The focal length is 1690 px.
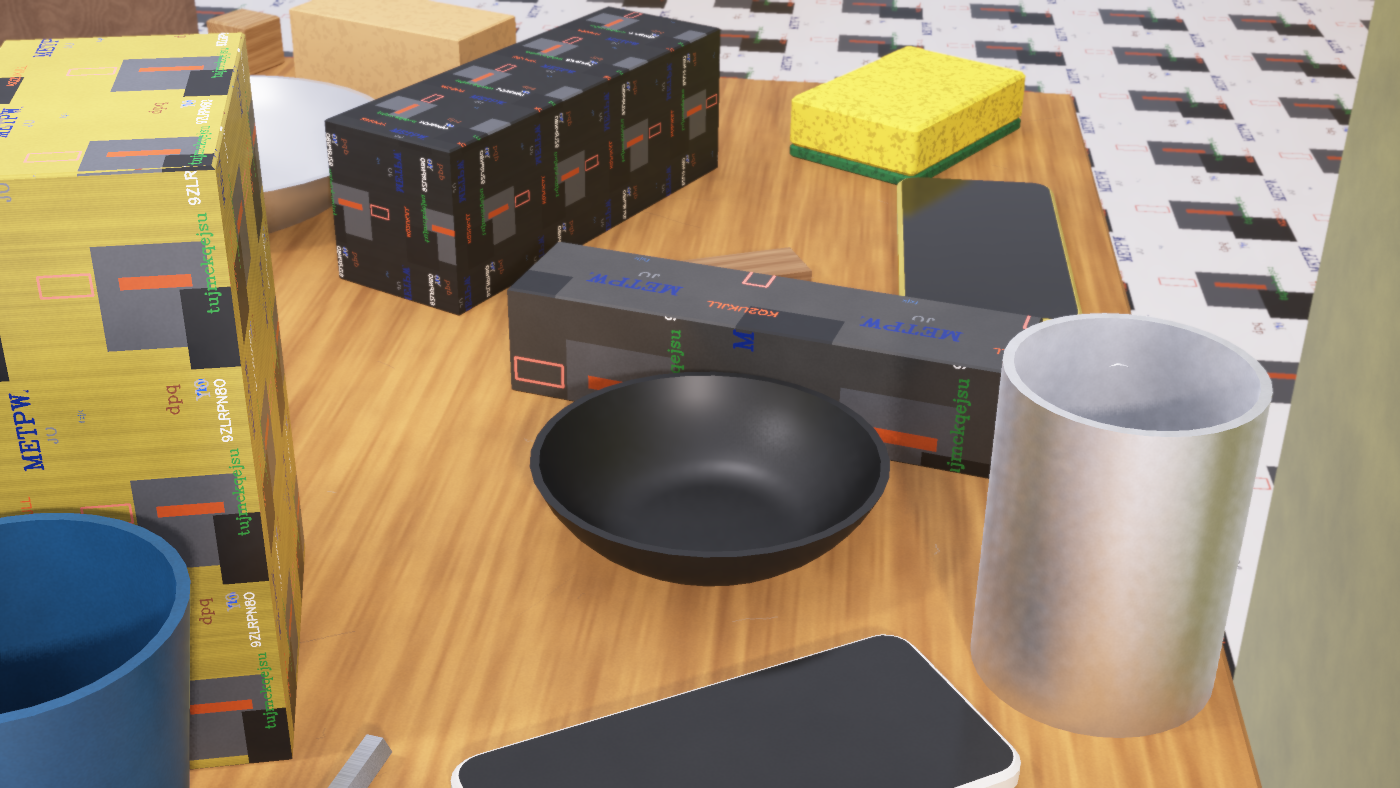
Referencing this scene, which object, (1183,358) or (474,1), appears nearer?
(1183,358)

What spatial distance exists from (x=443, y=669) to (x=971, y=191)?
413mm

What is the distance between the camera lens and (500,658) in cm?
49.9

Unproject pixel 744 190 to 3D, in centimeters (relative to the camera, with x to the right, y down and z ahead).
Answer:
(2.2, -9.9, 82.6)

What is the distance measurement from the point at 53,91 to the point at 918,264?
403 mm

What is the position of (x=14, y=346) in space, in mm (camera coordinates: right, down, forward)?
(-157, -11, 389)

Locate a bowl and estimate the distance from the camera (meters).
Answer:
(709, 475), 0.584 meters

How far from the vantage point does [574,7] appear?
3.369m

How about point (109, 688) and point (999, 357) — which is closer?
point (109, 688)

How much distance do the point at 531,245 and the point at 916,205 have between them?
186 mm

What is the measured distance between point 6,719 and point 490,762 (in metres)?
0.143

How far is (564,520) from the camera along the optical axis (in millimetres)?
514

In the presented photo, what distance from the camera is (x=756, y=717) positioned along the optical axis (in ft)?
1.525

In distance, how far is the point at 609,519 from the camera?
557mm

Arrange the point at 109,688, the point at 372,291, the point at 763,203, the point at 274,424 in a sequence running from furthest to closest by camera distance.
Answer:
1. the point at 763,203
2. the point at 372,291
3. the point at 274,424
4. the point at 109,688

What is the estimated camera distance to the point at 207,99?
1.364 feet

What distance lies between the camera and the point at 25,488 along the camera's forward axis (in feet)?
1.333

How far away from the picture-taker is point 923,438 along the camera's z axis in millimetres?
593
